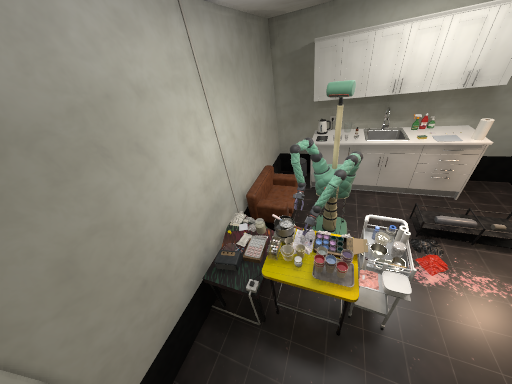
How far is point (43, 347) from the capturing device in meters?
0.837

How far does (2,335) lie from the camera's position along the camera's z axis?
72.5 centimetres

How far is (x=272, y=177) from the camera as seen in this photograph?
3022 millimetres

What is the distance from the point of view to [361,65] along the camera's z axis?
2.462 meters

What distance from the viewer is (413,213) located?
8.842 feet

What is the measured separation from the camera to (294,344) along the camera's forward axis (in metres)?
1.702

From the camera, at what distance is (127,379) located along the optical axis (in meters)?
1.227

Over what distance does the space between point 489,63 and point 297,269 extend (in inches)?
121.83

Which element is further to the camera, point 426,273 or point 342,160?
point 342,160

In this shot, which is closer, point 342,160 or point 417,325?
point 417,325

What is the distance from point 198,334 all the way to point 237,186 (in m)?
1.622

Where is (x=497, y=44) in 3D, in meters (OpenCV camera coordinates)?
(2.549, -1.557, 1.976)

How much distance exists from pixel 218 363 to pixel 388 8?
4.325 metres

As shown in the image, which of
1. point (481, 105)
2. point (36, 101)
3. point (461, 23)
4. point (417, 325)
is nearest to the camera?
point (36, 101)

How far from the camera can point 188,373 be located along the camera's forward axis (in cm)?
165.4

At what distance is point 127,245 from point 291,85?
3.261 m

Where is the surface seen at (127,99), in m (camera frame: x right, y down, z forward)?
(-0.733, -0.527, 1.067)

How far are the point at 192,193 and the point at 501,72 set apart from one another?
356.8 centimetres

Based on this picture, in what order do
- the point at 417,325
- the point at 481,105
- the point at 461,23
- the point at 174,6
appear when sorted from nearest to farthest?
the point at 174,6, the point at 417,325, the point at 461,23, the point at 481,105

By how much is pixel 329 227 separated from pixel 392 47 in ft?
7.592

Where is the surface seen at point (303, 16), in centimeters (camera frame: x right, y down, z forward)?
(66.6, -246.0, 262.5)

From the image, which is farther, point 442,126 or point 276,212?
point 442,126

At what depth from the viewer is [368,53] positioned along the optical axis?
7.760 ft
